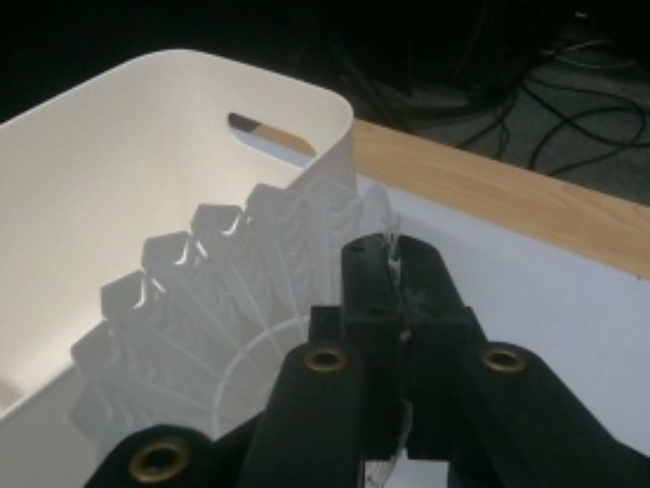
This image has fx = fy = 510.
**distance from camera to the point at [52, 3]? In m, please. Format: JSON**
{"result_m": 0.996}

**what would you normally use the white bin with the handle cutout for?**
storing and carrying things

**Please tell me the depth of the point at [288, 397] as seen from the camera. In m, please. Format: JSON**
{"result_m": 0.065}

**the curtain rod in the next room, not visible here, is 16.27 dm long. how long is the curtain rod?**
the curtain rod is 16.27 dm long.

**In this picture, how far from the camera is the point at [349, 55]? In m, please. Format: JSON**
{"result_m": 1.475}

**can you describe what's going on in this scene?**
a black gripper is holding the edge of a translucent, fan-shaped plastic item with ridged segments. next to it is a white bin with a handle hole, on a table with a pale wood edge and a white surface. the background is dark, with some loose cables on the floor.

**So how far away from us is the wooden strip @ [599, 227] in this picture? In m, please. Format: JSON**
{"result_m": 0.396}

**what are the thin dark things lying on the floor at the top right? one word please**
cables

